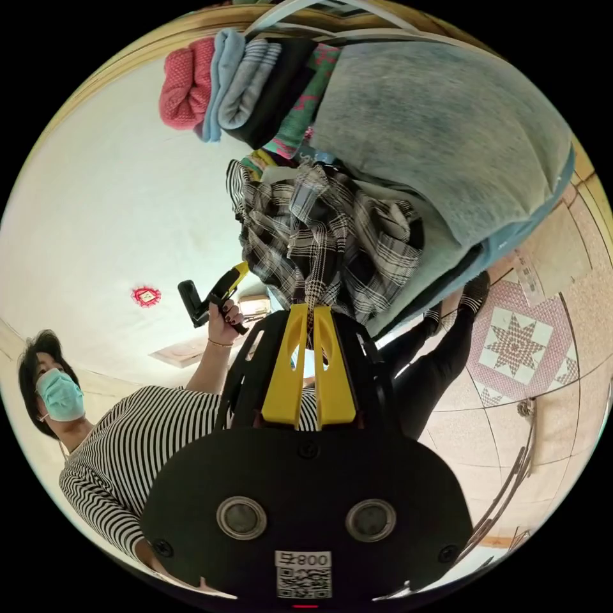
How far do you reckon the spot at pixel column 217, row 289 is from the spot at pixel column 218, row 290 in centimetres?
0.3 cm
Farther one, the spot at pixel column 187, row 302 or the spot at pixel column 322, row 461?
It would be the spot at pixel column 187, row 302.
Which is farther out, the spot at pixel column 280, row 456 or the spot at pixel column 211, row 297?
The farther one is the spot at pixel column 211, row 297.
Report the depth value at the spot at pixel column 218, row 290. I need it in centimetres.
The depth is 34.5 cm.
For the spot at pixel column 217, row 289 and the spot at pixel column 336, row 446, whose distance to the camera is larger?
Looks like the spot at pixel column 217, row 289.
